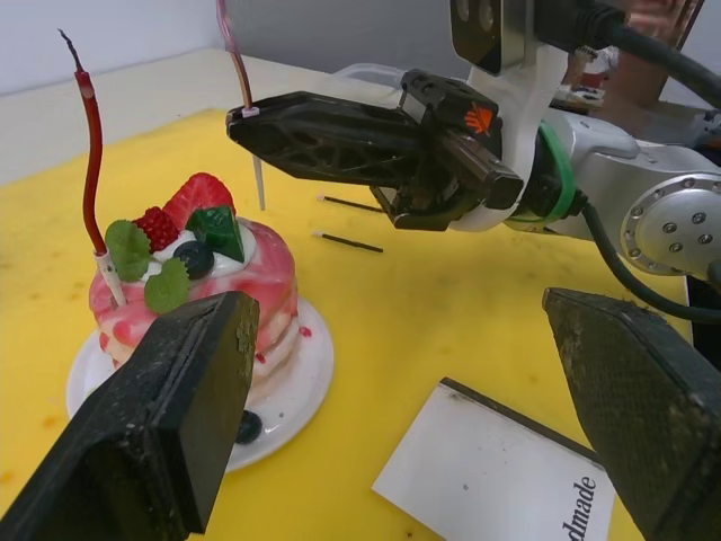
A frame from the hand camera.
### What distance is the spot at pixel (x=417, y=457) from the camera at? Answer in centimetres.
19 centimetres

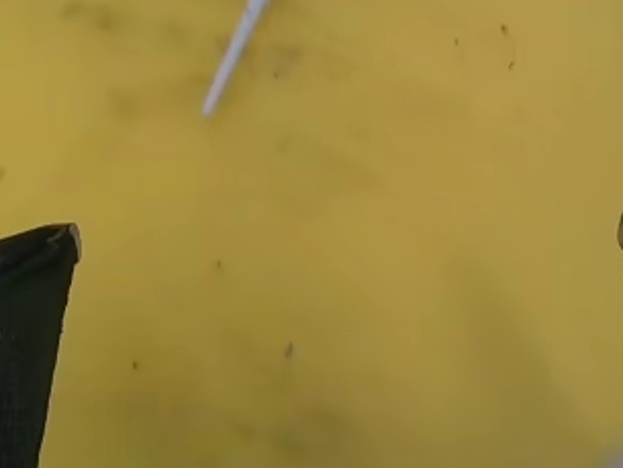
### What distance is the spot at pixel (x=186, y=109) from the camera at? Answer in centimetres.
17 centimetres

